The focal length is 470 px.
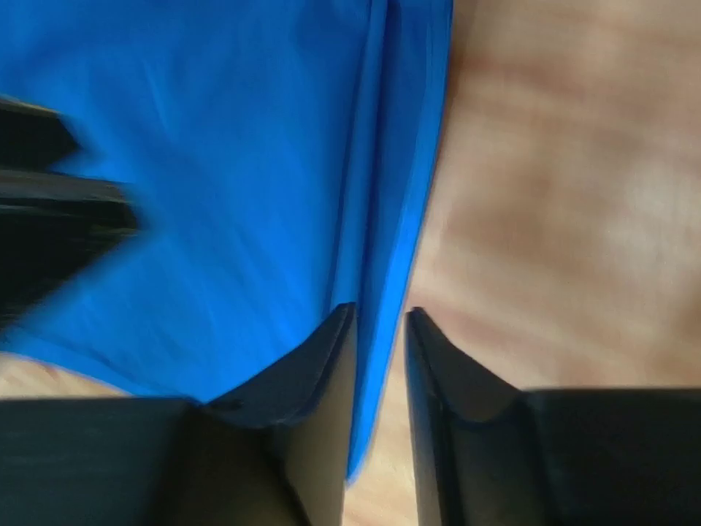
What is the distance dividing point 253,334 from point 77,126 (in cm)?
13.6

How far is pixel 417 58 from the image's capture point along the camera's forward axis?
16.8cm

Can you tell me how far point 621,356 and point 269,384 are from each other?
15.0 cm

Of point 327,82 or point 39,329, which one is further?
point 39,329

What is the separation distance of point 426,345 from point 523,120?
100 millimetres

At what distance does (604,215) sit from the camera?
16.1 centimetres

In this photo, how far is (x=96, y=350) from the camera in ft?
0.978

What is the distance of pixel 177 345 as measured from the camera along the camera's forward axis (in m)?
0.269

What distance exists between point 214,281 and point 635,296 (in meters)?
0.190

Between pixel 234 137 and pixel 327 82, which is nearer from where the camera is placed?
pixel 327 82

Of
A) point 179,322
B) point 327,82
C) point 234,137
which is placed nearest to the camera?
point 327,82

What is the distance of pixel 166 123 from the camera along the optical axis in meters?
0.222

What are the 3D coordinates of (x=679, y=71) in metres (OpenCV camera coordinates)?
(0.103, -0.060, 0.139)

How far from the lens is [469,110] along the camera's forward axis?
6.63 inches

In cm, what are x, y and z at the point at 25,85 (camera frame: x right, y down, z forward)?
(-16.4, -9.0, 24.8)

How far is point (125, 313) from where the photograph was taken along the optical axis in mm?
277

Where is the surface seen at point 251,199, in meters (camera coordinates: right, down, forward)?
(-0.045, -0.029, 0.218)

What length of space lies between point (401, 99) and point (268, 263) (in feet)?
0.324

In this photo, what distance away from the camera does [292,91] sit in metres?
0.193

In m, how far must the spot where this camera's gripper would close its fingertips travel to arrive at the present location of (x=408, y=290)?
0.055

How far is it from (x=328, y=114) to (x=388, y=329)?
9.6 cm

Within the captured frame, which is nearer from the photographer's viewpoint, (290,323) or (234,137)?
(234,137)

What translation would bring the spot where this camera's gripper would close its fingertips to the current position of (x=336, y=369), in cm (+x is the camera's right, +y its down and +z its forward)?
(-1.2, 0.5, -5.5)

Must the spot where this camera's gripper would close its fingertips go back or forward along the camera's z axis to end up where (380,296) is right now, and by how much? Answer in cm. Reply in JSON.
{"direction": "forward", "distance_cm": 5.8}

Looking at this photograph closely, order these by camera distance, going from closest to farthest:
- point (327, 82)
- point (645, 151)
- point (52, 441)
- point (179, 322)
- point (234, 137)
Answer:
1. point (52, 441)
2. point (645, 151)
3. point (327, 82)
4. point (234, 137)
5. point (179, 322)

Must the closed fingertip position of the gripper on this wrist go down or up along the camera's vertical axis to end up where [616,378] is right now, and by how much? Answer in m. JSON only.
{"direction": "down", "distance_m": 0.029}

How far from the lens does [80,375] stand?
31.6 cm
